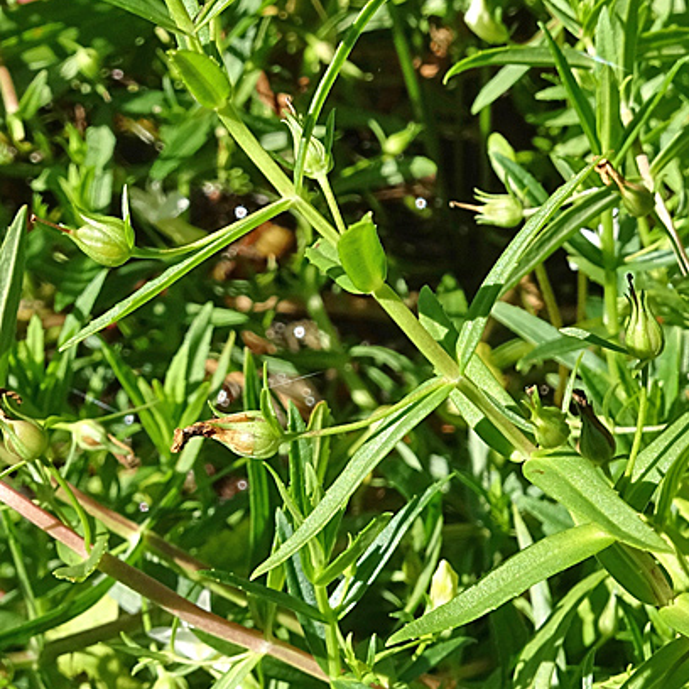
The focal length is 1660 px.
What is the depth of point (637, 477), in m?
0.22
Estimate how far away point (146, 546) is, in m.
0.26
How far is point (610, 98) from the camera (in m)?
0.24
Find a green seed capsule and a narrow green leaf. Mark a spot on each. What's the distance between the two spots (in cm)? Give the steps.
Green seed capsule: at (642, 328), depth ~ 21.5 cm
Narrow green leaf: at (179, 271), depth ~ 19.7 cm
Gap in the image plane ~ 5.8 cm
Depth gap = 21.5 - 19.7 = 1.8 cm
Distance = sqrt(gap in the image plane**2 + depth gap**2) = sqrt(5.8**2 + 1.8**2) = 6.1 cm
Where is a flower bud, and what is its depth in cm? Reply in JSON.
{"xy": [235, 434], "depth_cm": 20.1}
